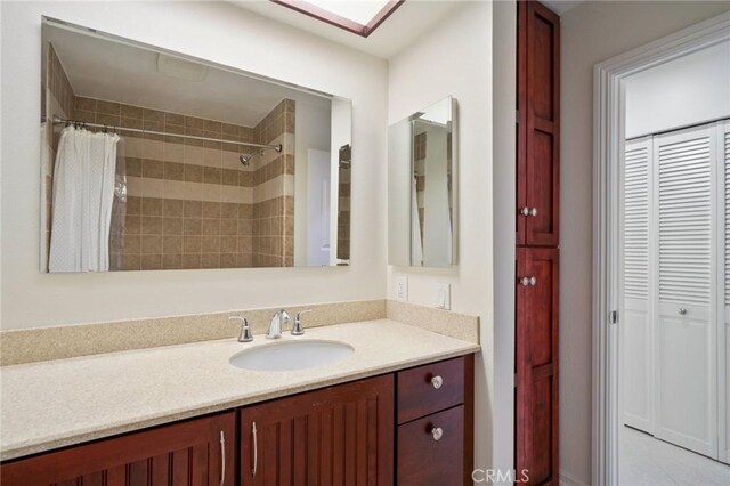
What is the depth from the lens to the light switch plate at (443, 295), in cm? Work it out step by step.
Edge pixels: (443, 283), (442, 309)
Physical size across the line of sight ≈ 11.6 cm
Apparent size = √((443 − 442)² + (309 − 283)²) = 26 px
Focal length ≈ 360 px
Depth = focal length × physical size ÷ apparent size = 360 × 11.6 ÷ 26 = 160.6 cm
